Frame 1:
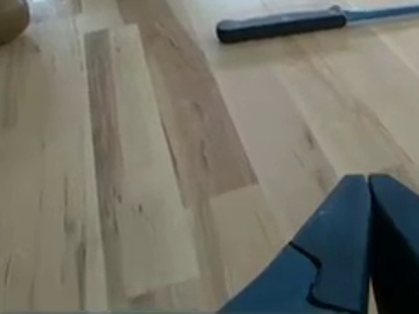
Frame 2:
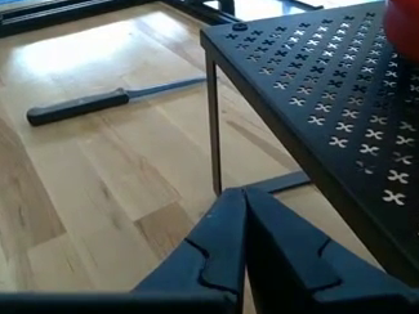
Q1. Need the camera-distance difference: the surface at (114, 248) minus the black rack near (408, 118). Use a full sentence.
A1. With the black rack near (408, 118) set to zero depth, the surface at (114, 248) sits at 0.128 m.

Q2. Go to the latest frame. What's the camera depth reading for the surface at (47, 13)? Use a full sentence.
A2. The surface at (47, 13) lies at roughly 0.669 m from the camera.

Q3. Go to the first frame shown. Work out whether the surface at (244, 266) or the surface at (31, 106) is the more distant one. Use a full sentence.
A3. Of the surface at (244, 266) and the surface at (31, 106), the one sitting further away is the surface at (31, 106).

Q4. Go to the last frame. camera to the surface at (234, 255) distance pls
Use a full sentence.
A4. From where the picture was taken, the surface at (234, 255) is about 0.069 m away.

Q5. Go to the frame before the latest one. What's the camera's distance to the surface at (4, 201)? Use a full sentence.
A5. In camera coordinates, the surface at (4, 201) has a depth of 0.349 m.

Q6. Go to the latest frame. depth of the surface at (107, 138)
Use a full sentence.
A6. The camera is separated from the surface at (107, 138) by 0.407 m.

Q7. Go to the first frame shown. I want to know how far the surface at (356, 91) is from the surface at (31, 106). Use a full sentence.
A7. The segment joining the surface at (356, 91) and the surface at (31, 106) has a length of 0.228 m.

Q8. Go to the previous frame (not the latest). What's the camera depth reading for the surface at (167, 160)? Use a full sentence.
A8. The surface at (167, 160) has a depth from the camera of 0.352 m.

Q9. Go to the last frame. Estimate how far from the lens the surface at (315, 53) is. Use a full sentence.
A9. In camera coordinates, the surface at (315, 53) has a depth of 0.219 m.

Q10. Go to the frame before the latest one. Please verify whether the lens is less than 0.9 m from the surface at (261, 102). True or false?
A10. true

